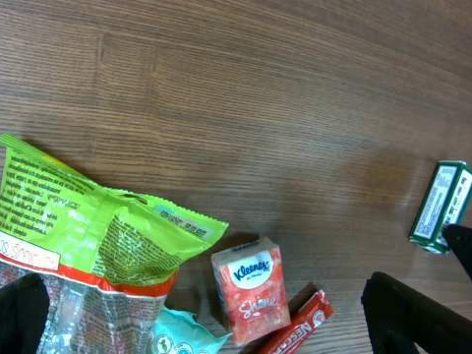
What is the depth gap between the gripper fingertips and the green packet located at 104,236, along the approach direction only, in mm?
~80 millimetres
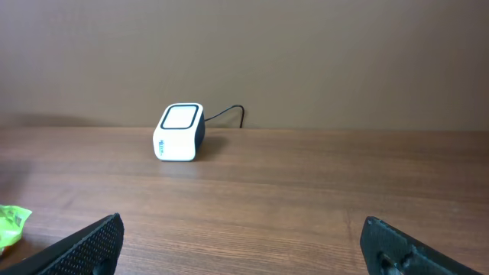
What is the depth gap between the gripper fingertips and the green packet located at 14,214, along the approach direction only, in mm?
~173 millimetres
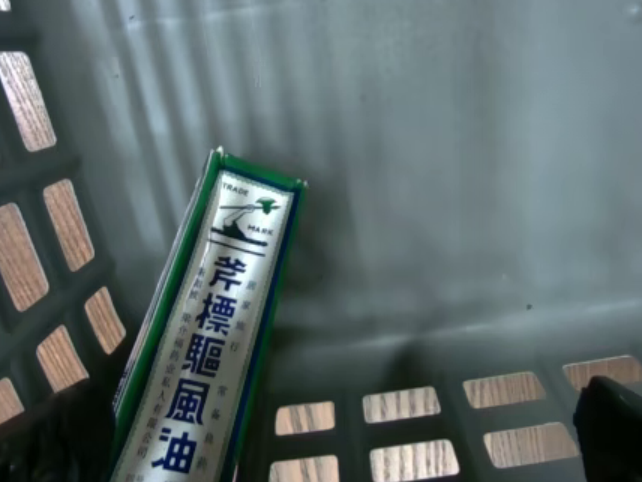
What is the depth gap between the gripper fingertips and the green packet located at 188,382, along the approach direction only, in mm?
~22 millimetres
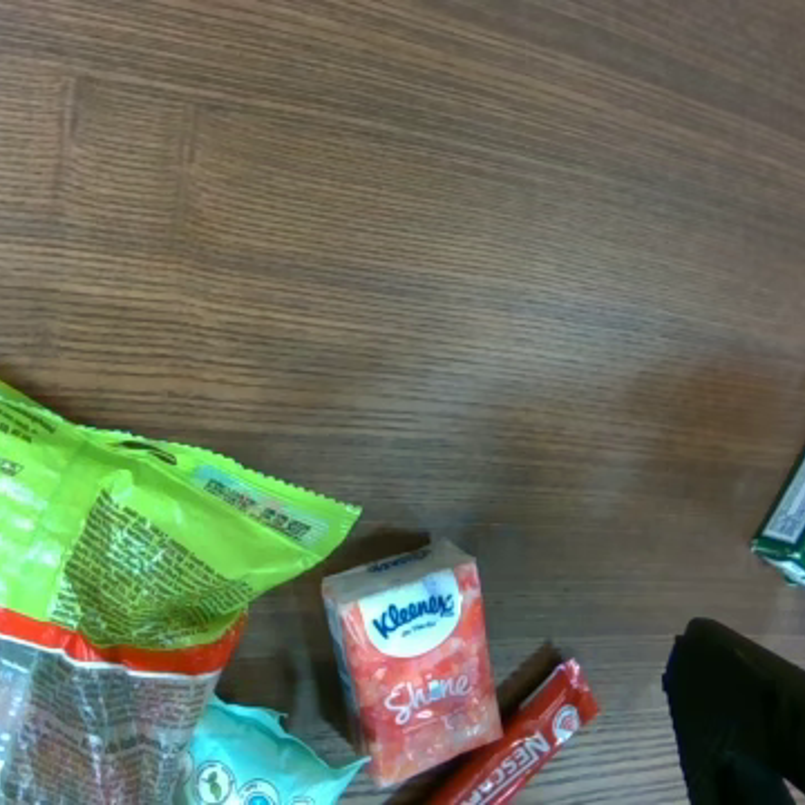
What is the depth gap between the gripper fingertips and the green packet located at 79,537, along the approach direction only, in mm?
~80 millimetres
